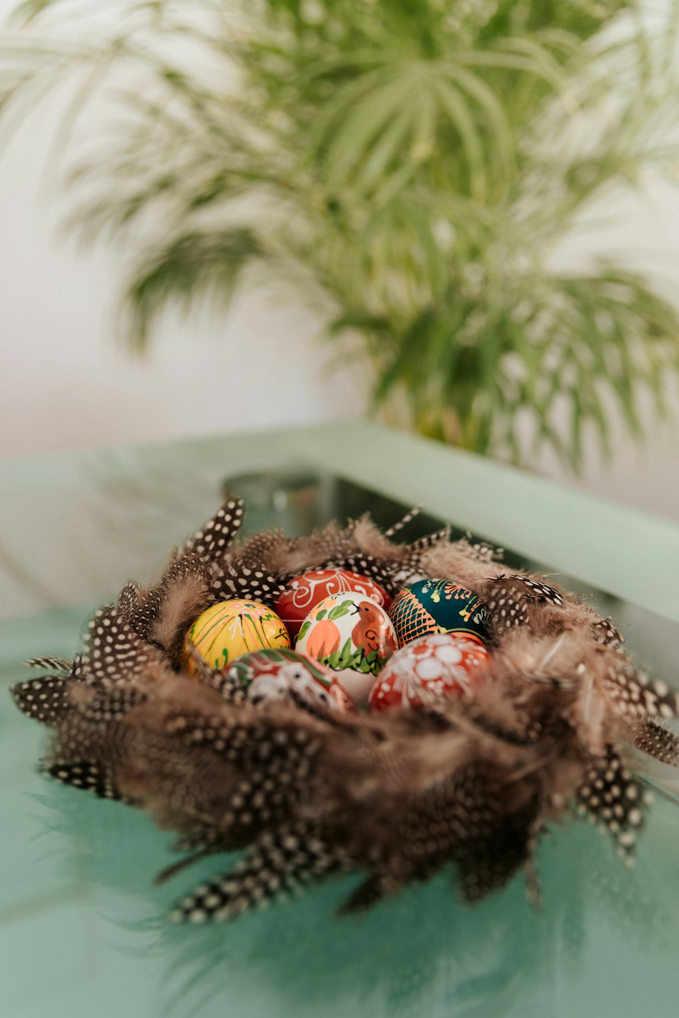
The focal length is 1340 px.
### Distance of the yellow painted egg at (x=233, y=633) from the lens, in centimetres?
I'd estimate 62.9 cm.

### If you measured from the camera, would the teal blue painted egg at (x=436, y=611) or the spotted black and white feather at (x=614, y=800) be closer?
It's the spotted black and white feather.

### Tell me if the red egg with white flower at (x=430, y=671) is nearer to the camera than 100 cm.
Yep

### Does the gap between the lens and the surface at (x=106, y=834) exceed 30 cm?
Yep

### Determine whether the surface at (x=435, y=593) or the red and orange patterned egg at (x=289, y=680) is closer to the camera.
Looks like the red and orange patterned egg at (x=289, y=680).

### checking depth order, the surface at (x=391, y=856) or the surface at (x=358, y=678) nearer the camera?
The surface at (x=391, y=856) is closer.

